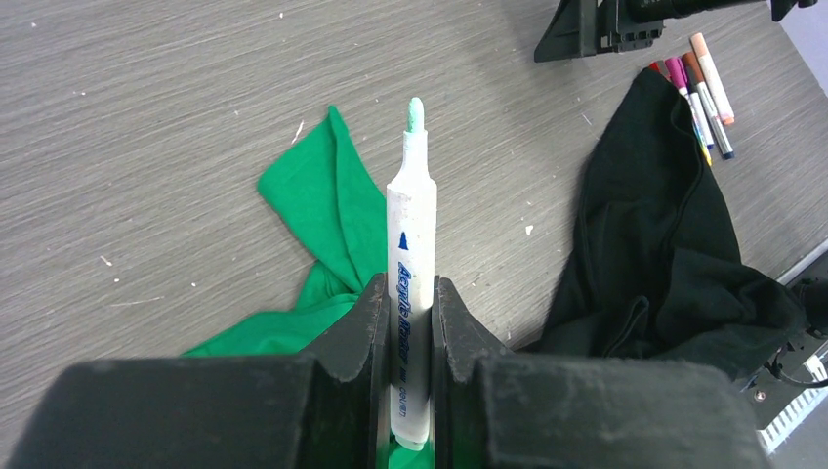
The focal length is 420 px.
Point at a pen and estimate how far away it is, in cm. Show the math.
Pixel: (694, 70)
Edge pixels: (686, 54), (729, 159)
Size in pixels = √((729 - 686)² + (159 - 54)²) = 113 px
True size ≈ 14.0 cm
Depth = focal length × true size / size in pixels = 420 × 14.0 / 113 = 52.0 cm
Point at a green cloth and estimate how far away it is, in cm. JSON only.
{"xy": [317, 188], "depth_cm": 36.9}
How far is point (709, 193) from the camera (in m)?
0.444
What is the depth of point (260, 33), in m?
0.397
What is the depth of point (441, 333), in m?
0.092
